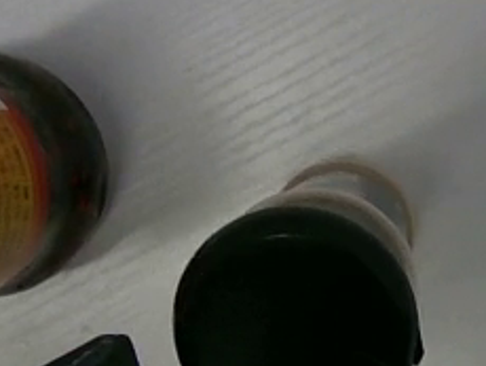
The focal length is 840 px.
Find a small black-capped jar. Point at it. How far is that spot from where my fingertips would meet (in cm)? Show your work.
Where the fingertips would meet: at (364, 354), depth ≈ 14.9 cm
Small black-capped jar: at (298, 322), depth ≈ 13.4 cm
Ahead = object depth - fingertip depth = 13.4 - 14.9 = -1.5 cm
Right of the fingertips ≈ -1.1 cm
Down from the fingertips ≈ -0.7 cm
Straight-line distance = sqrt(ahead^2 + right^2 + down^2) = sqrt((-1.5)^2 + (-1.1)^2 + (-0.7)^2) = 2.0 cm
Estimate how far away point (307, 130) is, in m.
0.23
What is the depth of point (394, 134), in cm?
23.0
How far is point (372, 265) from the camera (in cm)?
13.3
